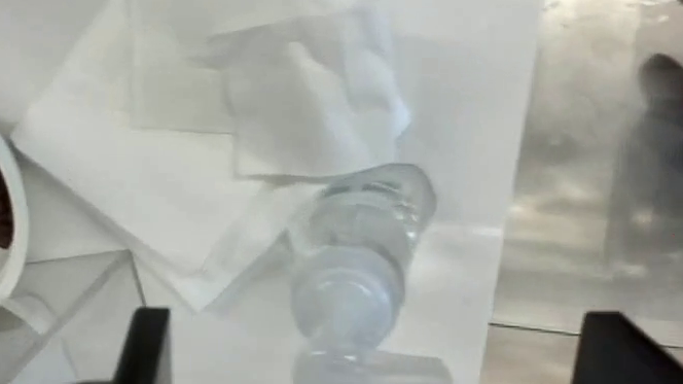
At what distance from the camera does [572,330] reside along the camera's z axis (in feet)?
2.057

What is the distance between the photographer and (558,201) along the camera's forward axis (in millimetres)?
595

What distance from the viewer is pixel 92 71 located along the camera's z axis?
399mm

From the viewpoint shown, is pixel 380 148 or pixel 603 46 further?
pixel 603 46

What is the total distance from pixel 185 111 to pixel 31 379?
6.36 inches

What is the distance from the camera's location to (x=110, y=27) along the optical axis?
0.392m

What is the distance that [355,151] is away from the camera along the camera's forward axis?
1.261 ft

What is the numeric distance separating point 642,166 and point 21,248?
0.436m

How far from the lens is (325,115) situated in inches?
14.70

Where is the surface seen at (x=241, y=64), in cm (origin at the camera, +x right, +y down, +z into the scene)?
(-5.1, -6.4, 38.1)

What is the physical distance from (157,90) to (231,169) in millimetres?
58

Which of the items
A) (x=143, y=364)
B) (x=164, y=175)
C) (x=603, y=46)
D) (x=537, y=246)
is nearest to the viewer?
(x=143, y=364)

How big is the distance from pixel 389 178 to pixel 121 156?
0.480 feet

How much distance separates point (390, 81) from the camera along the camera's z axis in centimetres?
37.3

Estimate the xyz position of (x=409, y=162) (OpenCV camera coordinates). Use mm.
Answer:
(35, -15, 417)

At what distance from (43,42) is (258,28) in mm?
129

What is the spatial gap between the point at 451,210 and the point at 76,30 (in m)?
0.226

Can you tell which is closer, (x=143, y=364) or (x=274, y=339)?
(x=143, y=364)

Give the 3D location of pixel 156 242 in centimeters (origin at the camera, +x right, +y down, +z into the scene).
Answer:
(-10.6, 2.9, 42.3)

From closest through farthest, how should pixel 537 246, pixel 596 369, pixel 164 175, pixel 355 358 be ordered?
pixel 596 369
pixel 355 358
pixel 164 175
pixel 537 246

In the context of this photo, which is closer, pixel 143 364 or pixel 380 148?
pixel 143 364

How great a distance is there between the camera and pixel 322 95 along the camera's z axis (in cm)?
36.9

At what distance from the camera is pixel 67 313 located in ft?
1.195
